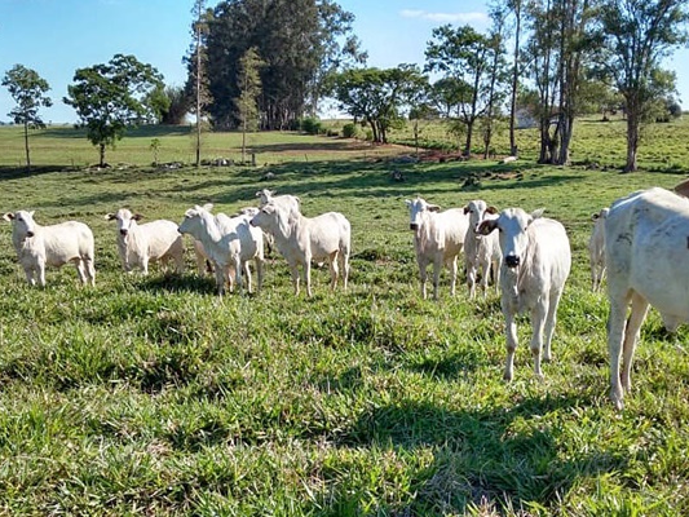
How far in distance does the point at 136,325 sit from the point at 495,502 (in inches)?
221

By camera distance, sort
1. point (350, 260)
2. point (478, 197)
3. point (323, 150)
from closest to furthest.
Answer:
point (350, 260), point (478, 197), point (323, 150)

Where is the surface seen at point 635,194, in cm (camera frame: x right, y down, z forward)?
(334, -74, 658)

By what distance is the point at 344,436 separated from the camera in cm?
514

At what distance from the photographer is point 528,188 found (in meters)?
36.6

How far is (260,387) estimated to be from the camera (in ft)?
19.6

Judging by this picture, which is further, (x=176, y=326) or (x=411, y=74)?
(x=411, y=74)

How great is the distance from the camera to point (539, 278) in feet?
23.5

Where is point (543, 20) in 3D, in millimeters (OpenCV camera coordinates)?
(17196, -20600, 49924)

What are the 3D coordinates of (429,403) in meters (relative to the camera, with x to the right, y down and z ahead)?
(0.81, 1.37, 5.52)

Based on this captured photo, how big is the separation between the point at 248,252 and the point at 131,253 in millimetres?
3413

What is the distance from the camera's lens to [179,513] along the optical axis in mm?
4100

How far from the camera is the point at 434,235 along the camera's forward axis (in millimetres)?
12747

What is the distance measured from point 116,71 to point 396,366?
65251mm

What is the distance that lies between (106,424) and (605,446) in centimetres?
423

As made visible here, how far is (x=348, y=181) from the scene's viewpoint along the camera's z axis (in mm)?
43578

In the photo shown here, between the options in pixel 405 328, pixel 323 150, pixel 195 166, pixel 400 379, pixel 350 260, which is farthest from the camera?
pixel 323 150

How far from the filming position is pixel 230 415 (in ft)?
17.4

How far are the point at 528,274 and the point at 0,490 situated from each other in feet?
18.6

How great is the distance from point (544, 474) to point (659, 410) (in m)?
1.74

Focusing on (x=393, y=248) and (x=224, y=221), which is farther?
(x=393, y=248)

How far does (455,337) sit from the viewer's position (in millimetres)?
7622

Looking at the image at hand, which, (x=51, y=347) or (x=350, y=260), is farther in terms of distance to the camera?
(x=350, y=260)
